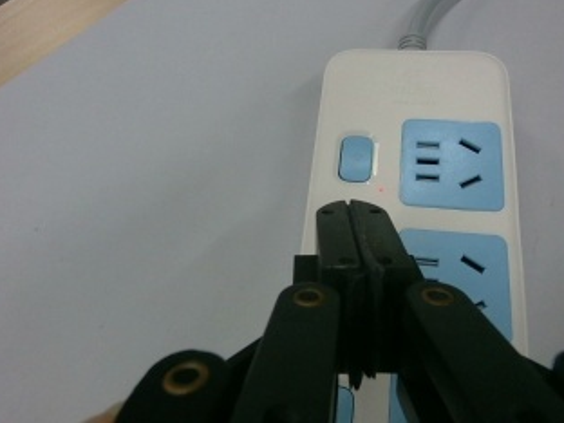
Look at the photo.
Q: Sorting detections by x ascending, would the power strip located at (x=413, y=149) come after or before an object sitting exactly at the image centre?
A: after
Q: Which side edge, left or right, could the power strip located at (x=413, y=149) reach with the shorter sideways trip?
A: right
